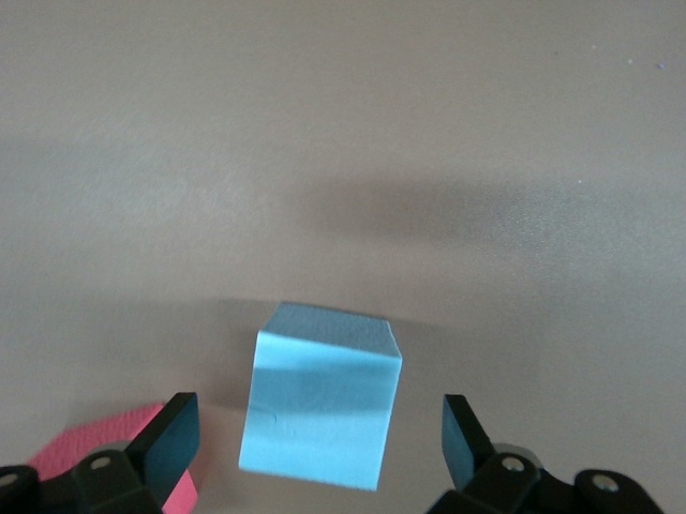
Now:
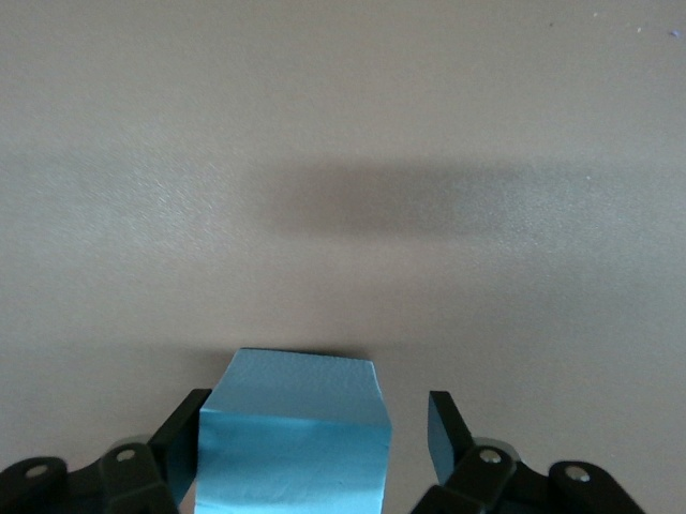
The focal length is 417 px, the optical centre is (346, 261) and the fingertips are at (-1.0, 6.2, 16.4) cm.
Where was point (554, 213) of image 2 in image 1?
[549, 222]
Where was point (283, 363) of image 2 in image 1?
[317, 314]
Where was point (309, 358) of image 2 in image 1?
[337, 313]
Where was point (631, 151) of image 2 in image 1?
[619, 162]
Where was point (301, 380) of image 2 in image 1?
[331, 326]
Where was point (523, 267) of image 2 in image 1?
[520, 268]
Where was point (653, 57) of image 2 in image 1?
[641, 84]
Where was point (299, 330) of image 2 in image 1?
[330, 296]
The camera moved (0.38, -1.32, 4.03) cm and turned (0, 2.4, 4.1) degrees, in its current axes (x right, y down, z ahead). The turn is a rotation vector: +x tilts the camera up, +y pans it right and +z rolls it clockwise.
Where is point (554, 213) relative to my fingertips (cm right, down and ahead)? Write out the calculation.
Match in image 1: (549, 222)
Lens distortion: small
Corrected for the turn = (549, 222) rotated by (0, -2.4, -4.1) degrees = (525, 209)
Shift in x = 525 − 554 = -29 px
Pixels from centre = 525 − 346 = 179 px
Depth = (focal length × move right − pixels from centre × move ahead) ÷ shift = (417 × 0.38 − 179 × 4.03) ÷ (-29) = (158.46 − 721.37) ÷ (-29) = -562.91 ÷ (-29) = 19.4 cm
Right of the camera = (x − centre x) × depth ÷ focal length = (554 − 346) × 19.4 ÷ 417 = 9.7 cm
Down from the camera = (y − centre y) × depth ÷ focal length = (213 − 261) × 19.4 ÷ 417 = -2.2 cm
From the fingertips = (right, down, depth) − fingertips = (9.7, -2.2, 19.4) − (-1.0, 6.2, 16.4) = (10.7, -8.4, 3.0) cm
Is that point where the fingertips would close? no
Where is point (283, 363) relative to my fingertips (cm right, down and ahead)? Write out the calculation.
Match in image 1: (317, 314)
Lens distortion: small
Corrected for the turn = (317, 314) rotated by (0, -2.4, -4.1) degrees = (303, 317)
Shift in y = 317 − 363 = -46 px
Pixels from centre = 317 − 261 = 56 px
Depth = (focal length × move down − pixels from centre × move ahead) ÷ shift = (417 × (-1.32) − 56 × 4.03) ÷ (-46) = (-550.44 − 225.68) ÷ (-46) = -776.12 ÷ (-46) = 16.9 cm
Right of the camera = (x − centre x) × depth ÷ focal length = (283 − 346) × 16.9 ÷ 417 = -2.6 cm
Down from the camera = (y − centre y) × depth ÷ focal length = (363 − 261) × 16.9 ÷ 417 = 4.1 cm
From the fingertips = (right, down, depth) − fingertips = (-2.6, 4.1, 16.9) − (-1.0, 6.2, 16.4) = (-1.6, -2.1, 0.5) cm
Is that point where the fingertips would close? no
